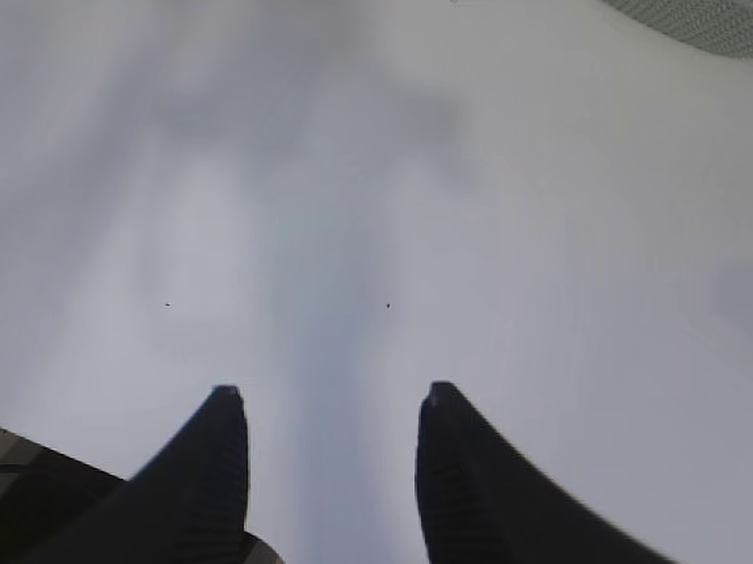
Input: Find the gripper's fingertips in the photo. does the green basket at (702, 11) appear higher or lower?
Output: higher
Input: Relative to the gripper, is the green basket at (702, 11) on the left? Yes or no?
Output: no
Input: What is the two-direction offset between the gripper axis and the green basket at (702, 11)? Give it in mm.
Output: right 191 mm, up 56 mm
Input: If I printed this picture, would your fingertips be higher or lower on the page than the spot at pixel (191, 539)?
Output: higher
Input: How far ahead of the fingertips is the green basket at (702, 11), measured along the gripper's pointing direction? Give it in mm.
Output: approx. 243 mm
